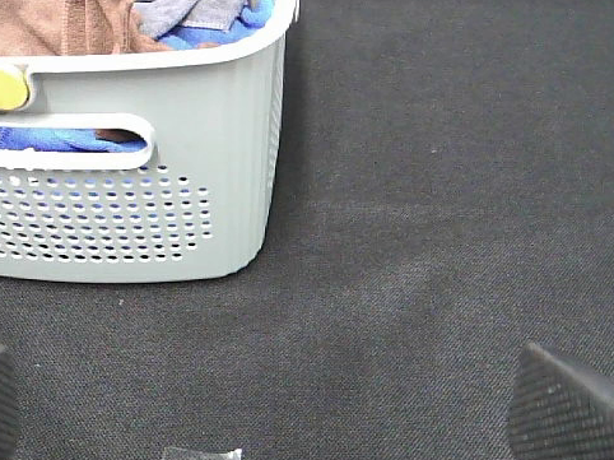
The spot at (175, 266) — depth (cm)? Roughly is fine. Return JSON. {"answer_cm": 41}
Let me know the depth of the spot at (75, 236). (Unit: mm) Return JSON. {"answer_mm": 374}
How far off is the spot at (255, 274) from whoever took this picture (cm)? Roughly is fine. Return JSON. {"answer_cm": 44}
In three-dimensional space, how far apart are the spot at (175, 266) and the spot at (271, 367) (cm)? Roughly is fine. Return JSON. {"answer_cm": 9}
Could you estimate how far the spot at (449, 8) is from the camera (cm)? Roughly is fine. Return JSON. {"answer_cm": 67}
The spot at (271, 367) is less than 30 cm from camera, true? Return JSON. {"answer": false}
